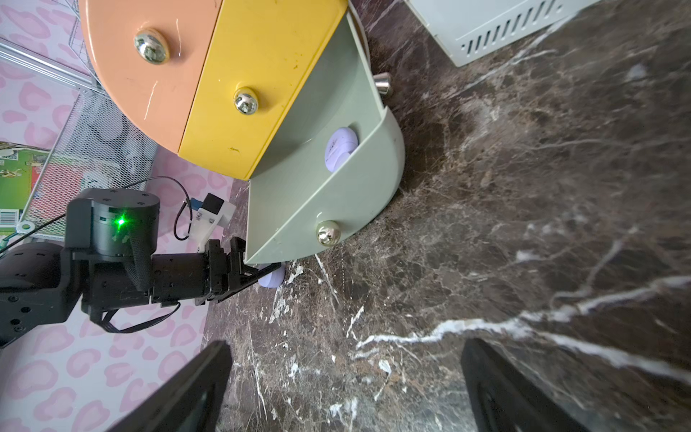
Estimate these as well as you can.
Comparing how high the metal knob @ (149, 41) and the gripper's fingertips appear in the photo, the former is higher.
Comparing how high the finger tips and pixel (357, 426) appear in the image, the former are higher.
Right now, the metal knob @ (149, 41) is 24 cm from the gripper tips.
